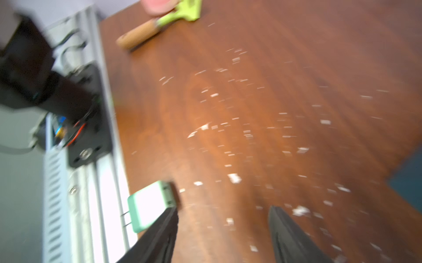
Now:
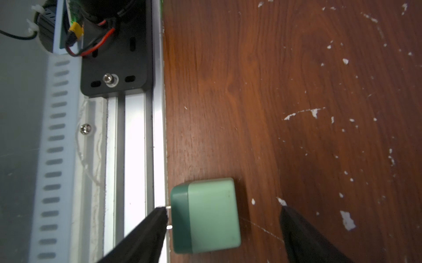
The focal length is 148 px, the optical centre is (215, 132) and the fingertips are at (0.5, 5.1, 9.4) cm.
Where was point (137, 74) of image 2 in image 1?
[102, 144]
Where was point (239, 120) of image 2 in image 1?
[165, 147]
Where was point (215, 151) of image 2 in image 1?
[155, 170]
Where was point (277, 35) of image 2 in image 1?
[177, 94]
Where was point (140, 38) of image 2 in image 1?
[100, 123]
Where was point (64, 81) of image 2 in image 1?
[56, 166]
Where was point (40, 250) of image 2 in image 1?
out of view
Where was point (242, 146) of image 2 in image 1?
[170, 161]
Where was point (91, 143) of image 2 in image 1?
[78, 197]
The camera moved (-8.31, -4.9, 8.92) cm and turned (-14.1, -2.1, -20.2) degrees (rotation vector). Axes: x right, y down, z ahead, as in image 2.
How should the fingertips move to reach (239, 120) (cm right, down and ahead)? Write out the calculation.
In image 1: (165, 147)
Lens distortion: small
With the camera's turn undone = (165, 147) rotated by (14.1, 2.1, 20.2) degrees = (174, 94)
Parallax in x = 174 - 239 = -65 px
Pixels from centre = 174 - 215 = -41 px
Depth = (focal length · move right - pixels from centre · move ahead) / parallax = (148 · (-8.31) - (-41) · 8.92) / (-65) = (-1229.88 - (-365.72)) / (-65) = -864.16 / (-65) = 13.3 cm
Right of the camera = (x - centre x) · depth / focal length = (239 - 215) · 13.3 / 148 = 2.2 cm
Down from the camera = (y - centre y) · depth / focal length = (120 - 132) · 13.3 / 148 = -1.1 cm
From the fingertips = (right, down, depth) - fingertips = (2.2, -1.1, 13.3) - (0.5, 5.1, 9.4) = (1.7, -6.2, 3.9) cm
Between the fingers? no
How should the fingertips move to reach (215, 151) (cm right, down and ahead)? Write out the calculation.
In image 1: (155, 170)
Lens distortion: small
With the camera's turn undone = (155, 170) rotated by (14.1, 2.1, 20.2) degrees = (159, 112)
Parallax in x = 159 - 215 = -56 px
Pixels from centre = 159 - 215 = -56 px
Depth = (focal length · move right - pixels from centre · move ahead) / parallax = (148 · (-8.31) - (-56) · 8.92) / (-56) = (-1229.88 - (-499.52)) / (-56) = -730.36 / (-56) = 13.0 cm
Right of the camera = (x - centre x) · depth / focal length = (215 - 215) · 13.0 / 148 = 0.0 cm
Down from the camera = (y - centre y) · depth / focal length = (151 - 132) · 13.0 / 148 = 1.7 cm
From the fingertips = (right, down, depth) - fingertips = (0.0, 1.7, 13.0) - (0.5, 5.1, 9.4) = (-0.5, -3.4, 3.6) cm
Between the fingers? no
